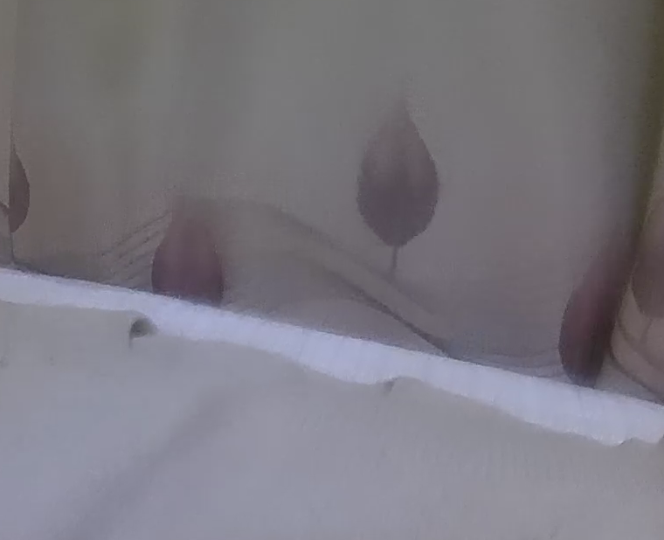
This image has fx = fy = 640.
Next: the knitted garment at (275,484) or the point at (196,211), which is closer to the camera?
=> knitted garment at (275,484)
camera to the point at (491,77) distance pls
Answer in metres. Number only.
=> 0.389
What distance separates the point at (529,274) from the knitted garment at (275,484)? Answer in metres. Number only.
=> 0.246
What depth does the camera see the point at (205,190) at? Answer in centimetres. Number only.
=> 43.8
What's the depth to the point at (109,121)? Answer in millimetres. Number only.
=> 431
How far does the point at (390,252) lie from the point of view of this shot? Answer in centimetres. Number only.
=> 42.7
